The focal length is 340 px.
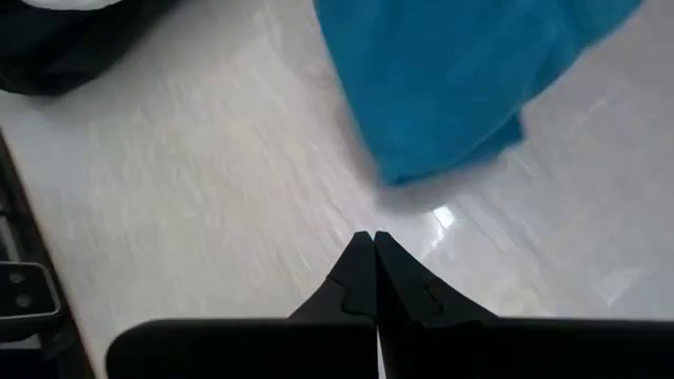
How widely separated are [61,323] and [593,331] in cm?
32.5

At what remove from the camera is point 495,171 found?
0.839ft

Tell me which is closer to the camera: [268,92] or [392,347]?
[392,347]

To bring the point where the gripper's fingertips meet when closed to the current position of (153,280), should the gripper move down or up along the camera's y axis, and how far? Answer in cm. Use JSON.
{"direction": "down", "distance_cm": 4.9}

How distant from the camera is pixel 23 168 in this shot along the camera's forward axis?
299 millimetres

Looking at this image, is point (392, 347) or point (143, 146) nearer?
point (392, 347)

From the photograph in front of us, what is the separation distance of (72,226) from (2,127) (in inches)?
5.39

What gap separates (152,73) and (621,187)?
1.322 ft

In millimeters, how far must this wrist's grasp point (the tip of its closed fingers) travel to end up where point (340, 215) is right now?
146

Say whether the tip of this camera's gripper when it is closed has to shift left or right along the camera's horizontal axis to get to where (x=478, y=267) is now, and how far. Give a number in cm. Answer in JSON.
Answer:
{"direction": "right", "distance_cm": 8.5}

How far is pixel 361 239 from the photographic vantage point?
0.099 metres

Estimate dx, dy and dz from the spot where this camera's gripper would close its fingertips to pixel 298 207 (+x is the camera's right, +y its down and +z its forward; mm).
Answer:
(-41, -6, 151)

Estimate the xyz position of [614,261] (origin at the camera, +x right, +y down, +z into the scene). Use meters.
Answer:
(0.186, 0.047, 0.227)

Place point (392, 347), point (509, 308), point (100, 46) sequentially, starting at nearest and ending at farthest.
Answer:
point (392, 347) → point (509, 308) → point (100, 46)

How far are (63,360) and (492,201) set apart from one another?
12.99 inches

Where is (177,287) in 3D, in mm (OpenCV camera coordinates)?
(-119, 71, 249)

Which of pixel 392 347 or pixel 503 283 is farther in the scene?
pixel 503 283

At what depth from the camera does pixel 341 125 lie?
280 mm

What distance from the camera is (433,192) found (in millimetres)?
255

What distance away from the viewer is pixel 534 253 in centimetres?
23.3

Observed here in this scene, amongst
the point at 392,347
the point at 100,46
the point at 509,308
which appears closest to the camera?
the point at 392,347

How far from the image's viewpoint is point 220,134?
0.290 m

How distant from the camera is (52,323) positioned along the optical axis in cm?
24.0

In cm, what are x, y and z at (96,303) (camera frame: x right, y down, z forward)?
(-18.1, 8.4, 25.2)

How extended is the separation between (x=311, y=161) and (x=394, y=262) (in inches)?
7.82

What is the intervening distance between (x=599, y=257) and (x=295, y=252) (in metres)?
0.210

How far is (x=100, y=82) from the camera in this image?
0.322m
